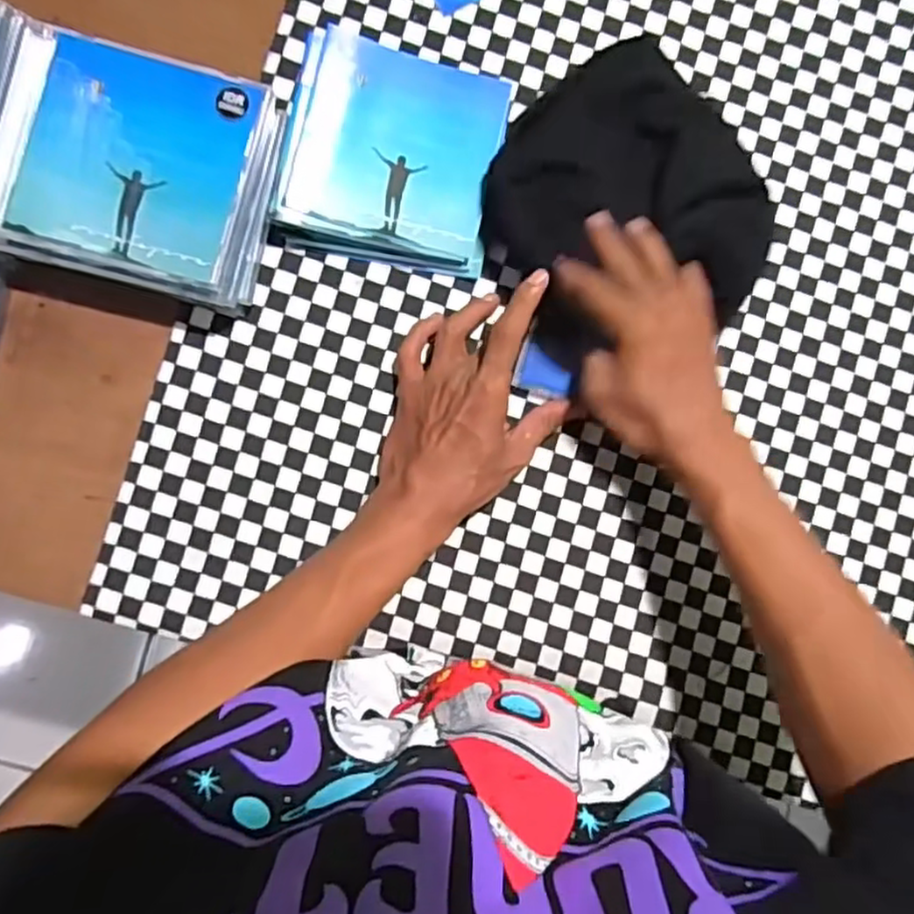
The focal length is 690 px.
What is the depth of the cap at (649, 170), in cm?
46.2
